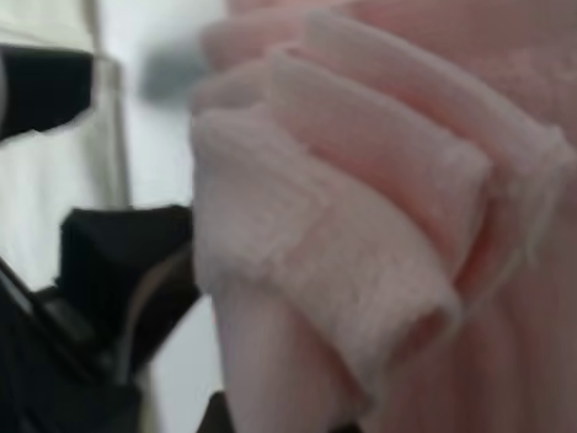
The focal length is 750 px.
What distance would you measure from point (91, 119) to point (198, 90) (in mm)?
68

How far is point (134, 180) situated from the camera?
0.28 m

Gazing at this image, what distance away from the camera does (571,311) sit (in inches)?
6.83

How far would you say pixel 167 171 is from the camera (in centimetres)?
26.6

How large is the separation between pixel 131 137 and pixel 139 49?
33mm

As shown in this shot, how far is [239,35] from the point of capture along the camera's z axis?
226mm

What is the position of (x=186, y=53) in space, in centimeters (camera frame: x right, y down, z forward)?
(-3.4, -5.4, 24.6)

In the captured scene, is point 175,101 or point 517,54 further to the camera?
point 175,101

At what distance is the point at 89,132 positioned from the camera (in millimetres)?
296

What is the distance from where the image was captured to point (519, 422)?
187 millimetres

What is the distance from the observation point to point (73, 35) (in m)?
0.29

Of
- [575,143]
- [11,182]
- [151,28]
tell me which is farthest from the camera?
[11,182]

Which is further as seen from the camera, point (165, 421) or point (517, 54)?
point (165, 421)

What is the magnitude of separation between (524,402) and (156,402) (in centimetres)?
17.5

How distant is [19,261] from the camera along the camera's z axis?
363mm

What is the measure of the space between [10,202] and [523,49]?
10.34 inches

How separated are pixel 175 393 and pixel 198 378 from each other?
0.02 metres

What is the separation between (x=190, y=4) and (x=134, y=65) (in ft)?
0.13

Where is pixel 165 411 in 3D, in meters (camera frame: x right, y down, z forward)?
(-0.051, 0.082, 0.311)

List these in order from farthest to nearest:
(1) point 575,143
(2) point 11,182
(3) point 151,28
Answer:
1. (2) point 11,182
2. (3) point 151,28
3. (1) point 575,143

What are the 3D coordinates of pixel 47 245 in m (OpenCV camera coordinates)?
(-0.110, 0.013, 0.338)

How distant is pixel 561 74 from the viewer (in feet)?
0.54
